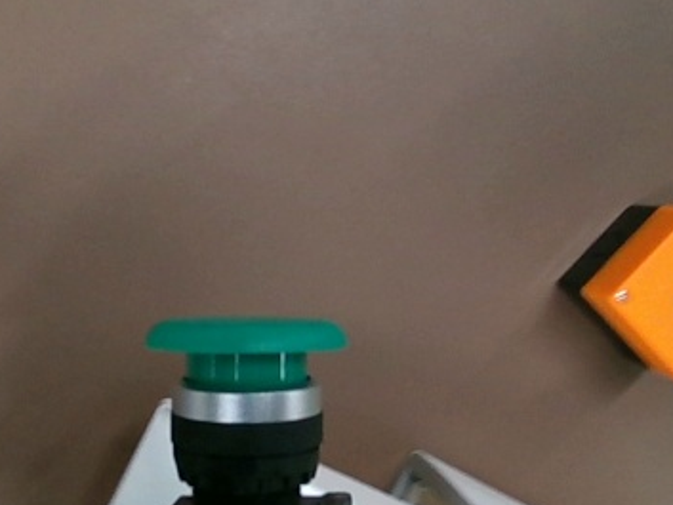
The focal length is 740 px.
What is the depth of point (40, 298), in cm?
42.2
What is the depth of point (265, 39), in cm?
41.5
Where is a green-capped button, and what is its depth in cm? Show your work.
Position in the image: (235, 353)
Opposite edges: (246, 319), (246, 391)
Size in the image = 391 - 319 = 72 px
Physical size ~ 1.3 cm
Distance from the camera = focal length * physical size / size in the image = 740 * 1.3 / 72 = 13.4 cm
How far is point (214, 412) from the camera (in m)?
0.13
